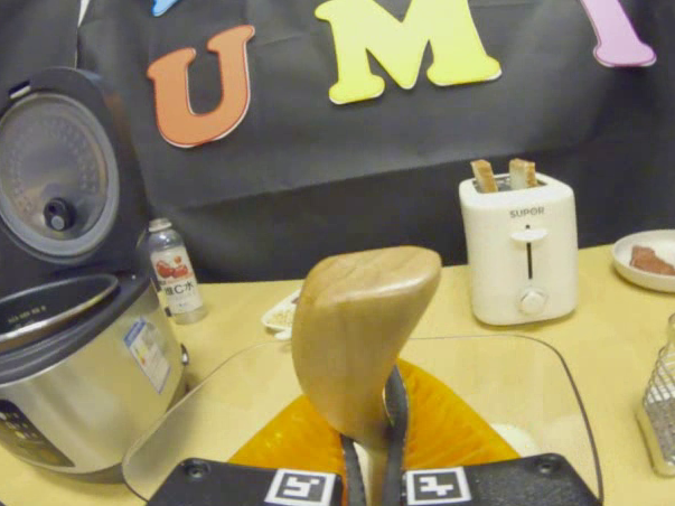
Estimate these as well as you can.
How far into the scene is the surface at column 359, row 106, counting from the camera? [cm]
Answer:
66 cm
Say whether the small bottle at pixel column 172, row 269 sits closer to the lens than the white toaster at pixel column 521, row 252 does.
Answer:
no
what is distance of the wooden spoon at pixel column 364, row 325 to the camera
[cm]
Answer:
8 cm
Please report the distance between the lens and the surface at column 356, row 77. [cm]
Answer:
65 cm
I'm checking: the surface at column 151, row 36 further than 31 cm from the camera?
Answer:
yes
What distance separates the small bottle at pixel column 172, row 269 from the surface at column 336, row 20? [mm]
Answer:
643 mm
